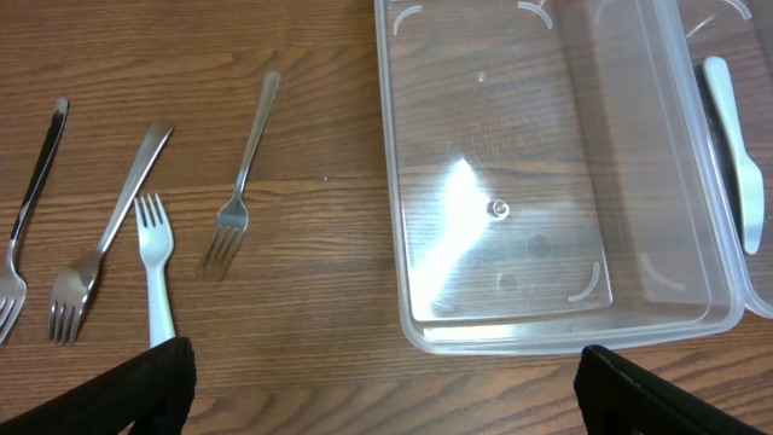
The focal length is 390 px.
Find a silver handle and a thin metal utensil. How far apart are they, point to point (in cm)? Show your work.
Silver handle: pixel (157, 137), depth: about 32.0 cm
Thin metal utensil: pixel (232, 216), depth: about 30.8 cm
Gap across the image: about 9.4 cm
Depth gap = 32.0 - 30.8 = 1.2 cm
Straight-line distance = sqrt(gap across the image^2 + depth gap^2) = sqrt(9.4^2 + 1.2^2) = 9.5 cm
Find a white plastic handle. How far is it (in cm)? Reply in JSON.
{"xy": [160, 313], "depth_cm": 28.5}
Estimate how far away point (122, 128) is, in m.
0.32
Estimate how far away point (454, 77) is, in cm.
34.3
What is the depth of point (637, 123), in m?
0.34
